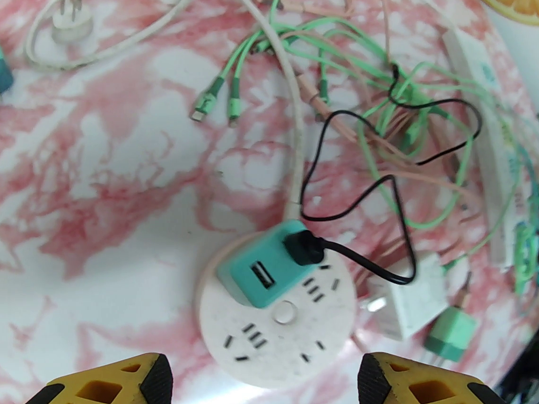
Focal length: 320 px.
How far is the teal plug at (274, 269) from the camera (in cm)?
13.9
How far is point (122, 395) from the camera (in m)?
0.066
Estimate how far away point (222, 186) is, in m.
0.211
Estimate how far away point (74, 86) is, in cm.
18.5
